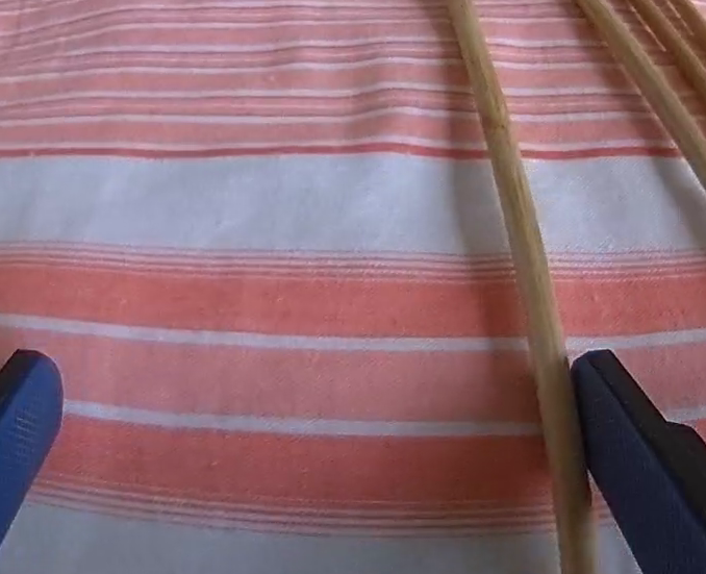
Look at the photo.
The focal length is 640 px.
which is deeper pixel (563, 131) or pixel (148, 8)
Pixel (148, 8).
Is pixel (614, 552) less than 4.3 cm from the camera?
No.
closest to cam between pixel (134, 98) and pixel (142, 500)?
Pixel (142, 500).
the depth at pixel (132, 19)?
16.7 cm.
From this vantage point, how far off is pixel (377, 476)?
11.3 cm.
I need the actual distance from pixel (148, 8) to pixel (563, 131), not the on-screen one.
12.2 cm.
